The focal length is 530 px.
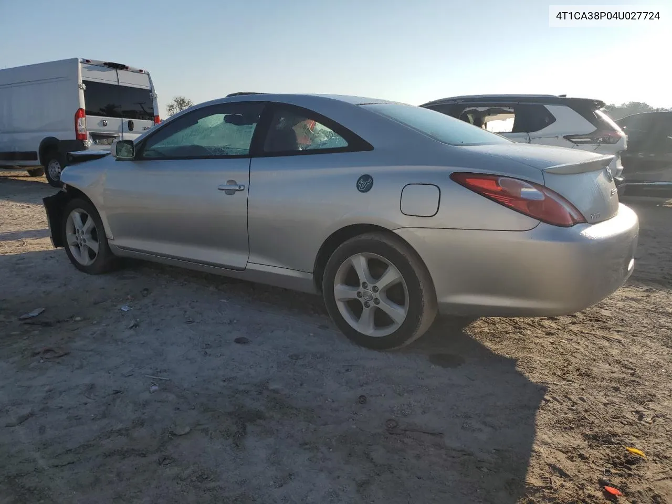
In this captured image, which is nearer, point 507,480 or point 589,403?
point 507,480

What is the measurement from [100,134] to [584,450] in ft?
35.1

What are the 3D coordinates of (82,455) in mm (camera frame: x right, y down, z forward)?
(-1051, 846, 2195)

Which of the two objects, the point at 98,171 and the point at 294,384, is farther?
the point at 98,171

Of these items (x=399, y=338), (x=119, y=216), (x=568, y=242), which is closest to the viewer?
(x=568, y=242)

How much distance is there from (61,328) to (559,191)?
3219 millimetres

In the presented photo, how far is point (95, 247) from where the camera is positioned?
186 inches

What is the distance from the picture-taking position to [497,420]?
8.28 ft

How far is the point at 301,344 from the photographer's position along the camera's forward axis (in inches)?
132

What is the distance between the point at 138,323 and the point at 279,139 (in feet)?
5.25

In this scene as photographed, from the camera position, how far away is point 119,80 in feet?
35.9

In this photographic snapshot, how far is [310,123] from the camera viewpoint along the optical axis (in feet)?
11.6

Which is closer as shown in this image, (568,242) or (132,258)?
(568,242)

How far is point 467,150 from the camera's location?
9.78 ft

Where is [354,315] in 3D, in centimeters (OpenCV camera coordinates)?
(11, 40, 334)

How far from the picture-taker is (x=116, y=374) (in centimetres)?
292

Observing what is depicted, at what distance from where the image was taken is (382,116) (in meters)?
3.34

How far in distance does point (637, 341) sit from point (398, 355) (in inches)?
63.8

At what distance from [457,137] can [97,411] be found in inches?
102

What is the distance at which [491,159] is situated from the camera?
2.85m

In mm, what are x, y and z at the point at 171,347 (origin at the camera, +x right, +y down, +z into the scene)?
(-1020, 594, 3279)

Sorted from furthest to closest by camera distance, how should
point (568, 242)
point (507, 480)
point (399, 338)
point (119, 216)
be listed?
point (119, 216) > point (399, 338) > point (568, 242) > point (507, 480)

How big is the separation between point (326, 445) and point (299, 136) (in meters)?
2.07
